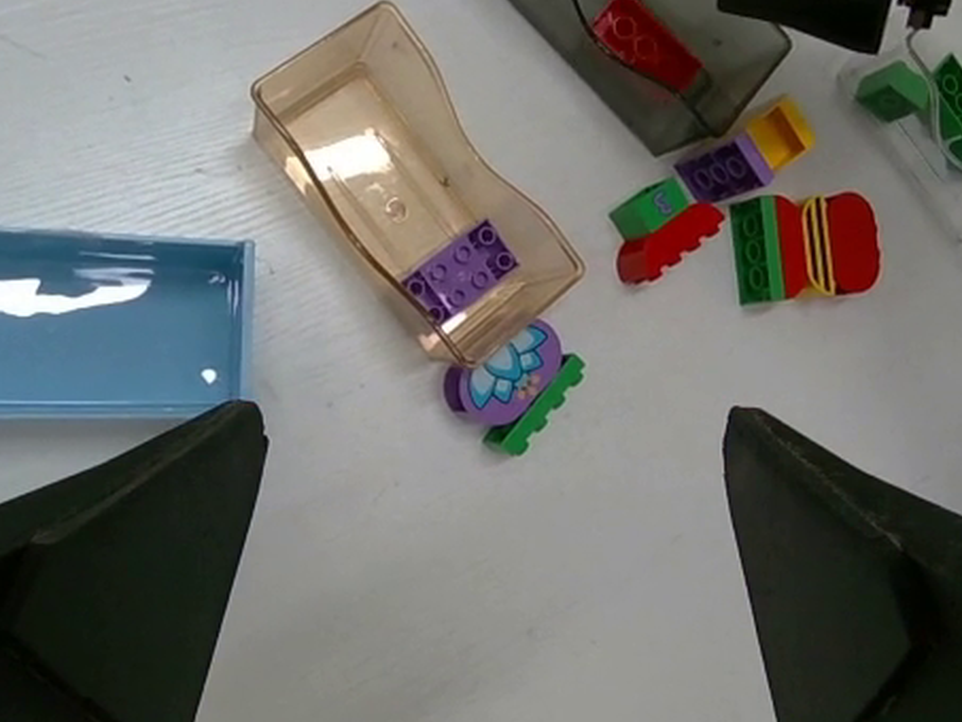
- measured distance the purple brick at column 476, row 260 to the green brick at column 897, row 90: 0.308 m
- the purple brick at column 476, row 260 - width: 0.032 m
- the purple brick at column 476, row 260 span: 0.056 m
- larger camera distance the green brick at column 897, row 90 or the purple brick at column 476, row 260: The green brick
